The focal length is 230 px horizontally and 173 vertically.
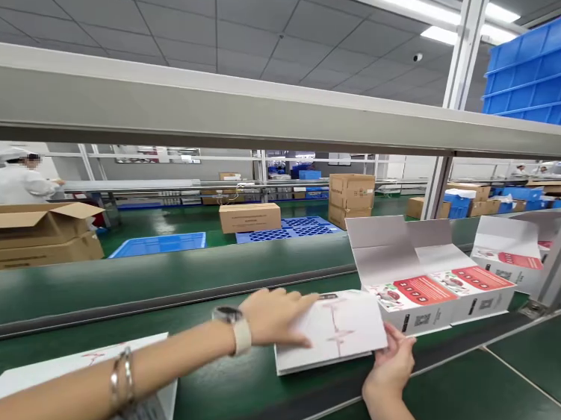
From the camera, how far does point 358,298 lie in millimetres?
349

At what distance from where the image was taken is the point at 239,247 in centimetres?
100.0

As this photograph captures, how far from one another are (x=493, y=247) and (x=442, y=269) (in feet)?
0.902

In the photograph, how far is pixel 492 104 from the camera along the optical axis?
421mm

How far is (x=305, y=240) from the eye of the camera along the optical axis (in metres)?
1.003

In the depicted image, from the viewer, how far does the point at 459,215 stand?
3.268 metres

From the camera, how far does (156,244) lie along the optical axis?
1.556 meters

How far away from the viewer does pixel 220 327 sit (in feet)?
0.848

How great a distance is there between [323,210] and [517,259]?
3.582 m

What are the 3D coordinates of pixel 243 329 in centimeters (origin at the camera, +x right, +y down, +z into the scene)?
(-3.7, 17.0, 25.7)

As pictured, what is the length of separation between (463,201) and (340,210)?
7.313ft

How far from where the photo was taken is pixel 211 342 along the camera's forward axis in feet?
0.807

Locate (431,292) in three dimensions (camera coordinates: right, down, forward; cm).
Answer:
(30.1, 22.2, 41.1)

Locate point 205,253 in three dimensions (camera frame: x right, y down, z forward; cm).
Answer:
(-27.8, 22.2, 96.4)

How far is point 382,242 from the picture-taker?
507mm
